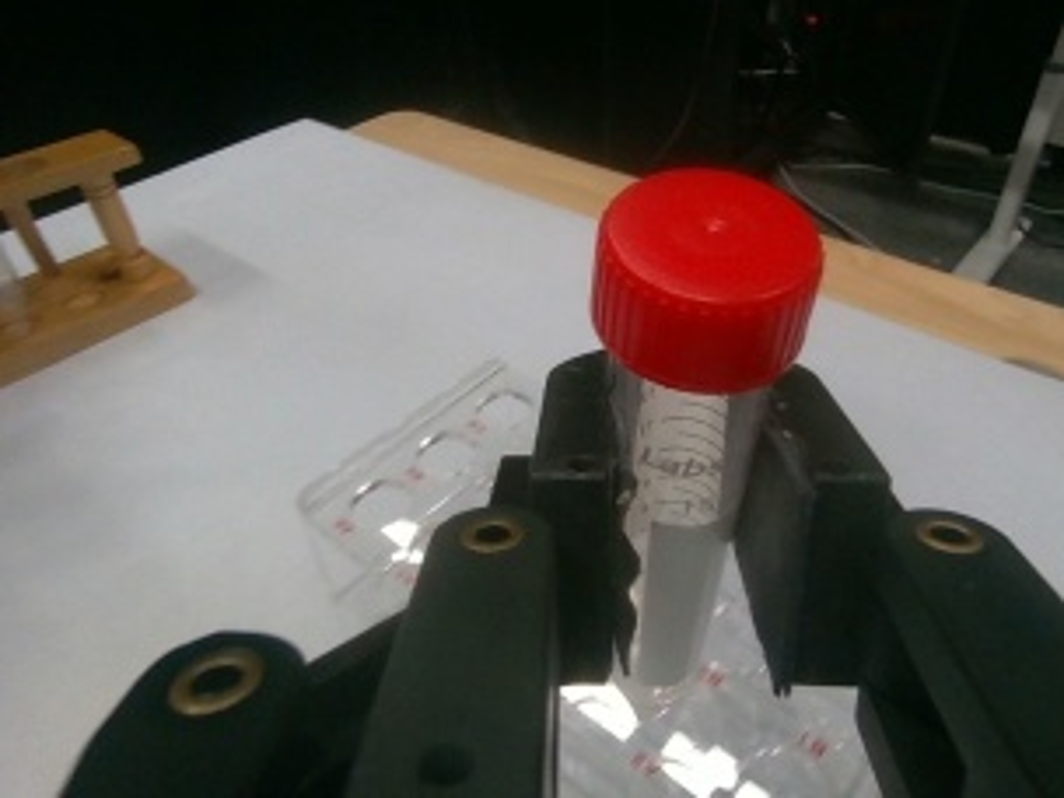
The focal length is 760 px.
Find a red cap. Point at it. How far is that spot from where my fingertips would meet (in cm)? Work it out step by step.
Where the fingertips would meet: at (661, 421), depth ≈ 11.2 cm
Red cap: at (708, 271), depth ≈ 5.6 cm
Forward = object depth - fingertip depth = 5.6 - 11.2 = -5.6 cm
Right of the fingertips ≈ -0.1 cm
Down from the fingertips ≈ -1.4 cm
Distance = √(forward² + right² + down²) = √((-5.6)² + (-0.1)² + (-1.4)²) = 5.8 cm
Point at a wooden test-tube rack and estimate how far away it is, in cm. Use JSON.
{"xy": [99, 292], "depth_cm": 39.2}
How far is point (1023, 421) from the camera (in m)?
0.327
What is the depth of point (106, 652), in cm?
24.8
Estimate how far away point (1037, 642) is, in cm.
5.6
